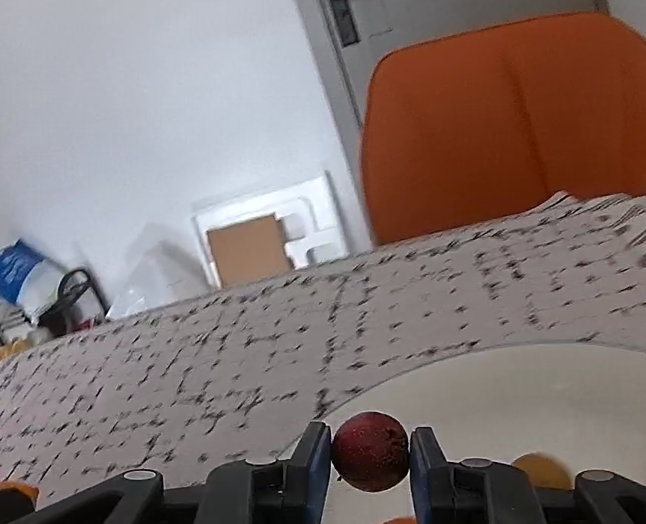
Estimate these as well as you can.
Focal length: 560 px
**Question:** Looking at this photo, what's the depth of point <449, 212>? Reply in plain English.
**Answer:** The depth is 664 millimeters.

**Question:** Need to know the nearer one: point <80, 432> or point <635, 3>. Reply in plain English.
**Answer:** Point <80, 432> is in front.

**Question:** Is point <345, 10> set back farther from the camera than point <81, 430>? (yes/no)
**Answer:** Yes

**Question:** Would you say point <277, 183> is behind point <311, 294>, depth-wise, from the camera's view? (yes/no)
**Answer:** Yes

